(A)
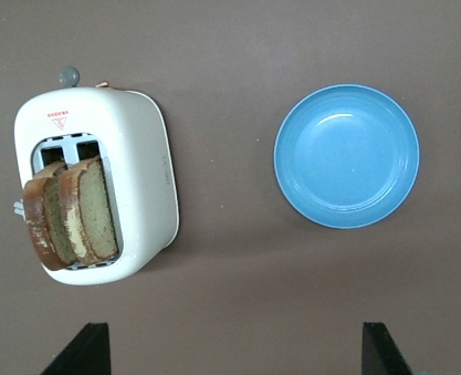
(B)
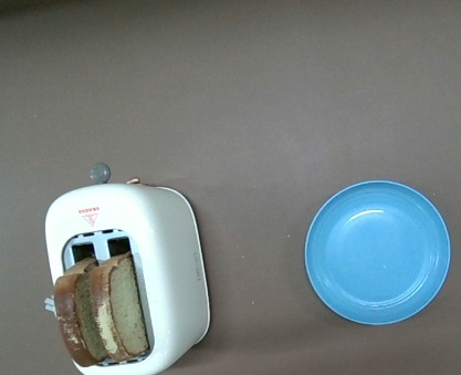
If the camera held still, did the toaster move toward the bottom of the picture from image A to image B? yes
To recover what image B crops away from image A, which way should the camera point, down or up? down
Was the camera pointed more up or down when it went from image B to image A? down
